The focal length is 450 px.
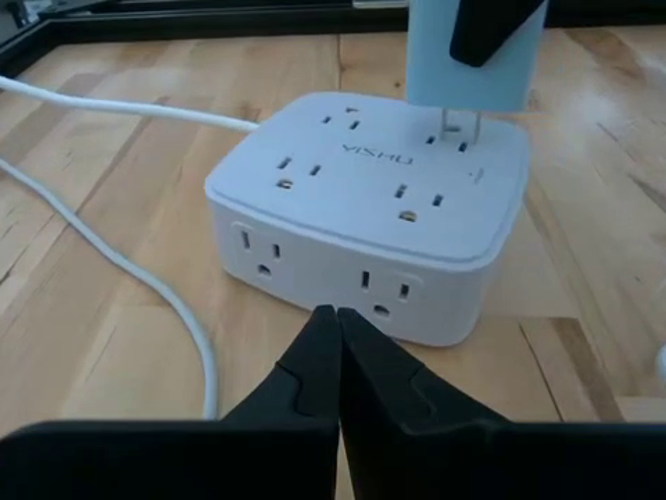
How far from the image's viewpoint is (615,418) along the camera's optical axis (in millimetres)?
141

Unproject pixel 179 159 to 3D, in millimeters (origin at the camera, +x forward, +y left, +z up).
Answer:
(257, 90, 53)

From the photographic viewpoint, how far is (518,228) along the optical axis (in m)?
0.207

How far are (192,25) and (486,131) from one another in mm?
327

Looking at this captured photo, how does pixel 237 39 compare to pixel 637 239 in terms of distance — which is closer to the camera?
pixel 637 239

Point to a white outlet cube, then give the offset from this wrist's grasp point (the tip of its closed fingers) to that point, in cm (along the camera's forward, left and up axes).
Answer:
[371, 209], offset (3.9, -1.1, 3.3)

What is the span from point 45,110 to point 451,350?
32.2 cm

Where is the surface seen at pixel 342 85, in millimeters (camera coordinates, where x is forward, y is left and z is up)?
(325, -6, 118)

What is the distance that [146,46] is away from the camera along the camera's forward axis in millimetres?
398

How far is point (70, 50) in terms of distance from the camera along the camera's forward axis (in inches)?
15.48

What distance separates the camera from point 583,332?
0.165 metres

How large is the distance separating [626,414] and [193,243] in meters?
0.173

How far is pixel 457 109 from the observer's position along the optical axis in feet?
0.528

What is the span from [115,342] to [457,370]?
12.3 cm

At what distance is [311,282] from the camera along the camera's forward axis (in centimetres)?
15.8

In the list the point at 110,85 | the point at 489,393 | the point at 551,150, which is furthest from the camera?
the point at 110,85

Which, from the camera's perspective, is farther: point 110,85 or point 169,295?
point 110,85

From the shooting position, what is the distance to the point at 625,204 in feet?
0.718
